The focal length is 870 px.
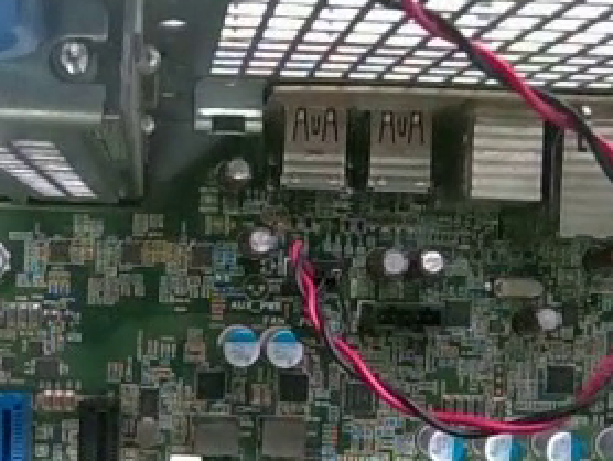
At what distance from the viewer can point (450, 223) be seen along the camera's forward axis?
20.3cm

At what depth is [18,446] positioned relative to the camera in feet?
0.58

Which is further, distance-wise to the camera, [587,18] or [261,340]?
[261,340]

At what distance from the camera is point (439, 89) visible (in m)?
0.17

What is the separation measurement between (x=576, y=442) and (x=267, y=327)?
7.2 centimetres

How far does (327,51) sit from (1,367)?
10.1 centimetres

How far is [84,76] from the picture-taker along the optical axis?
0.276ft

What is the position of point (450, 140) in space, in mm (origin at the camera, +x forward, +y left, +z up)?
(186, -29, 18)

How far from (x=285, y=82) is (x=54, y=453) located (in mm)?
95

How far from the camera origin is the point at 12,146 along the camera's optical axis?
0.331 feet

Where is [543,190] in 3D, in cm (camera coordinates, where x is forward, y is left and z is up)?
(18.3, -4.6, 0.8)

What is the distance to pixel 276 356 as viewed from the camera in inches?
7.36

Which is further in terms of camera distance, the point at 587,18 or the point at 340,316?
the point at 340,316

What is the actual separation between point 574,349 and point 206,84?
0.11 metres

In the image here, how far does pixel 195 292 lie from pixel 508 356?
0.07m

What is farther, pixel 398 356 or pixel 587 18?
pixel 398 356

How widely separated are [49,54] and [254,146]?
0.352ft

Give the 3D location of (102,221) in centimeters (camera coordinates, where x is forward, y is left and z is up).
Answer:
(19.0, 4.5, 0.2)

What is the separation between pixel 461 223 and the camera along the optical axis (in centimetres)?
20.4

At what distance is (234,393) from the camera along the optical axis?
0.633 ft

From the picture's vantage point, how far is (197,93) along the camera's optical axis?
0.541 feet
